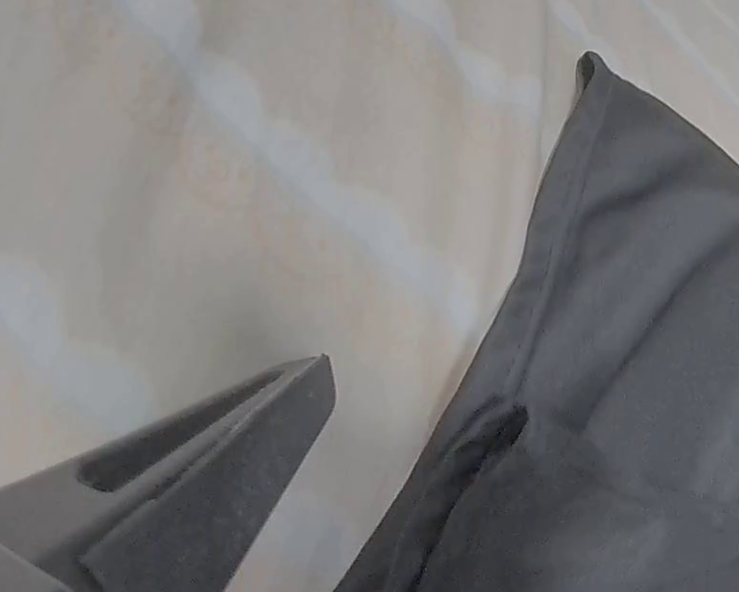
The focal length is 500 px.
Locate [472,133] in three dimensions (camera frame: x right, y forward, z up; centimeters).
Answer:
(3.5, 16.8, 5.6)

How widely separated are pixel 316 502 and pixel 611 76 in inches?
7.68

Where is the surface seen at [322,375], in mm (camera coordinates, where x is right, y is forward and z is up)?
(-10, 113, -17)

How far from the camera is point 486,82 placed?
172 mm

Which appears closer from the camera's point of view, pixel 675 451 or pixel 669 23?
pixel 675 451

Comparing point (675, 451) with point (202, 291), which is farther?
point (675, 451)

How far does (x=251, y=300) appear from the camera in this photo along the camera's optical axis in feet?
0.45

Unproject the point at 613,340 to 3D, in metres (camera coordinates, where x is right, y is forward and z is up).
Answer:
(0.080, 0.160, -0.019)

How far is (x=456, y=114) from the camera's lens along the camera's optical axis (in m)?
0.17

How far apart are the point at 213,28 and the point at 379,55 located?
0.06m

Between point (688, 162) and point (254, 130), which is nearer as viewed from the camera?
point (254, 130)

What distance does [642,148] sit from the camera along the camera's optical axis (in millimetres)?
186

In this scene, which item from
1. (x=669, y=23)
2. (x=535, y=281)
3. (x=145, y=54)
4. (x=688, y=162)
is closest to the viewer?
(x=145, y=54)

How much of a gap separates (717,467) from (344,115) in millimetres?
191

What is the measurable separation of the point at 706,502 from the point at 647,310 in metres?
0.08

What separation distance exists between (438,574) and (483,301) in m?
0.08

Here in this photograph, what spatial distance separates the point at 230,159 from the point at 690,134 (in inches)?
8.14

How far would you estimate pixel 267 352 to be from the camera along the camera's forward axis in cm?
13.8

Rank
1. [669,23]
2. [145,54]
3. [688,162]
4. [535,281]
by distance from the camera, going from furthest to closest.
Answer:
[669,23] > [688,162] > [535,281] > [145,54]

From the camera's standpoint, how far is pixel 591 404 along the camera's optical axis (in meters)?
0.15

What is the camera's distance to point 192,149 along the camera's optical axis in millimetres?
137

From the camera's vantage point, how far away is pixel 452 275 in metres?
0.16

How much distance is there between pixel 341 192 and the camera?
0.15 m
